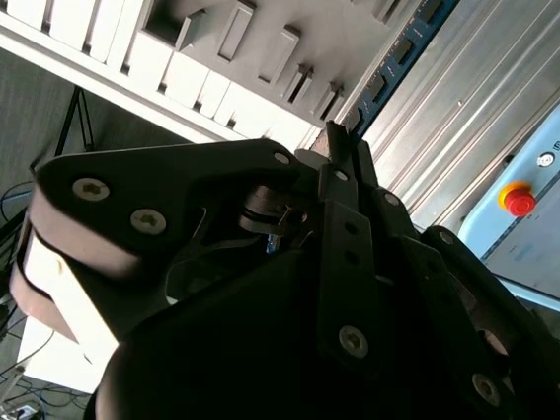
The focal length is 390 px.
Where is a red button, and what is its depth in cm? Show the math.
Pixel: (519, 200)
Edge pixels: (511, 191), (528, 214)
Size in the image = sqrt((528 - 511)^2 + (214 - 191)^2) = 29 px
Physical size: about 3.0 cm
Distance from the camera = focal length * physical size / size in the image = 390 * 3.0 / 29 = 40.3 cm
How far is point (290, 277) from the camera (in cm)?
8.2
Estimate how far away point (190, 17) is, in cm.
33.2
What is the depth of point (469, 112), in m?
0.414
